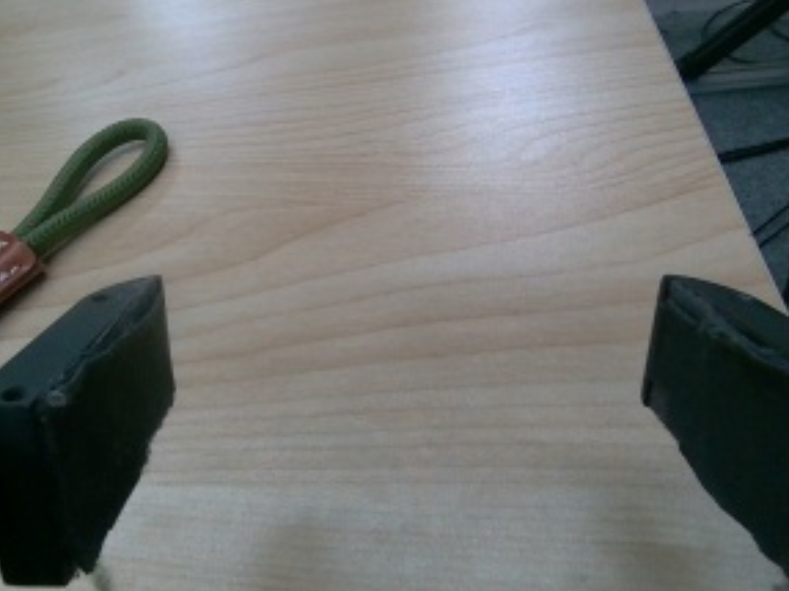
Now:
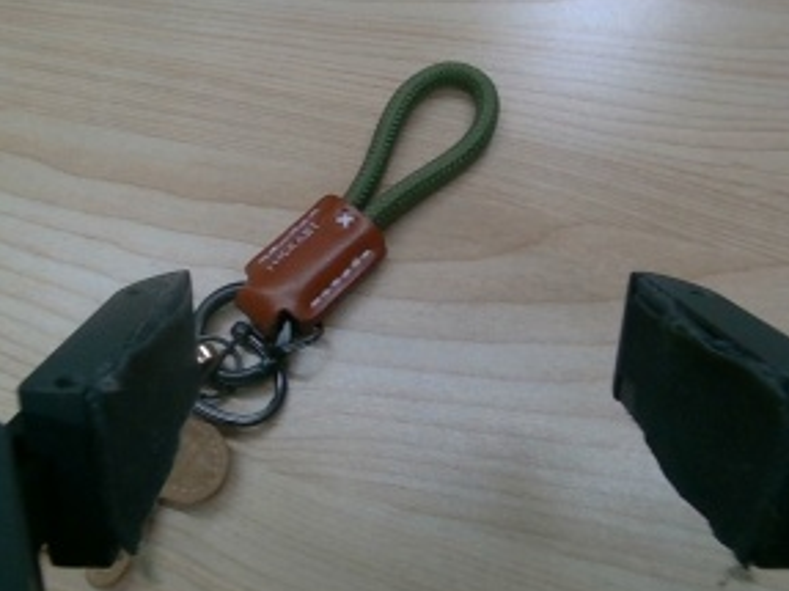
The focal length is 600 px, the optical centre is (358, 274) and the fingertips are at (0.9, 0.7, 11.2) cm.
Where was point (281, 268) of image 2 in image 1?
out of view
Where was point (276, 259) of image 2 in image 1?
out of view
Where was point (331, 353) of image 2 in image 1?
out of view
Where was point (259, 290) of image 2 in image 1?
out of view
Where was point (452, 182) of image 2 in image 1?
[121, 207]
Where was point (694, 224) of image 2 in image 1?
[322, 191]
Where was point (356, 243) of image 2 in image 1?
[5, 261]
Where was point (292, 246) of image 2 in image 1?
out of view
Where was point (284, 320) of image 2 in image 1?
out of view
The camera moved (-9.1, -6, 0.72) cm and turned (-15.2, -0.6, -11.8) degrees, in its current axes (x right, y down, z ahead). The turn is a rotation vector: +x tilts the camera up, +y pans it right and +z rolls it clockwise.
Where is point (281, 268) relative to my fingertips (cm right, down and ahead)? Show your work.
Same point in image 1: out of view, so can't triangulate
Depth by eye ≈ 15.1 cm
Right of the camera = (x - centre x) * depth / focal length = (281 - 358) * 15.1 / 600 = -1.9 cm
Down from the camera = (y - centre y) * depth / focal length = (268 - 274) * 15.1 / 600 = -0.2 cm
From the fingertips = (right, down, depth) - fingertips = (-1.9, -0.2, 15.1) - (0.9, 0.7, 11.2) = (-2.8, -0.9, 3.9) cm
Between the fingers? no
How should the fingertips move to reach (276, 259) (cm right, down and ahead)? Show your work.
Same point in image 1: out of view, so can't triangulate
Depth by eye ≈ 15.3 cm
Right of the camera = (x - centre x) * depth / focal length = (276 - 358) * 15.3 / 600 = -2.1 cm
Down from the camera = (y - centre y) * depth / focal length = (259 - 274) * 15.3 / 600 = -0.4 cm
From the fingertips = (right, down, depth) - fingertips = (-2.1, -0.4, 15.3) - (0.9, 0.7, 11.2) = (-3.0, -1.1, 4.1) cm
Between the fingers? no
